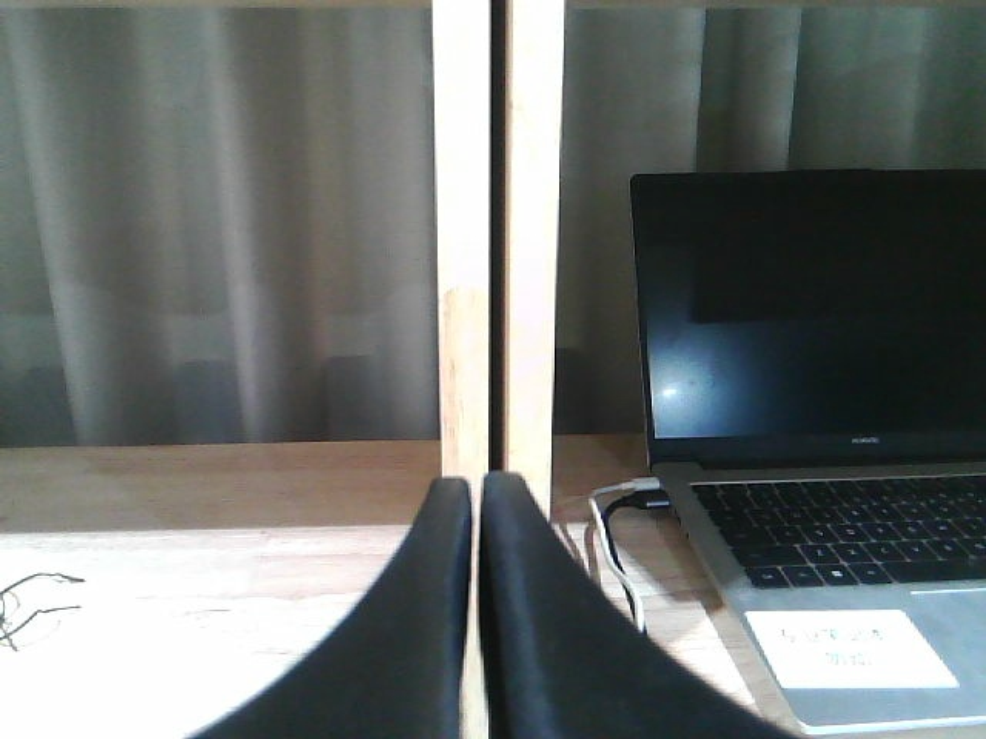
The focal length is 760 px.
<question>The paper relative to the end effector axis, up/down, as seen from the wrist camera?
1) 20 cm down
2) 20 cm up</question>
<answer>1</answer>
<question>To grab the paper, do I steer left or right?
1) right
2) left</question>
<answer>1</answer>
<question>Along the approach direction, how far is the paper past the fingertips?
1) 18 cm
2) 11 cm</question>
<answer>1</answer>
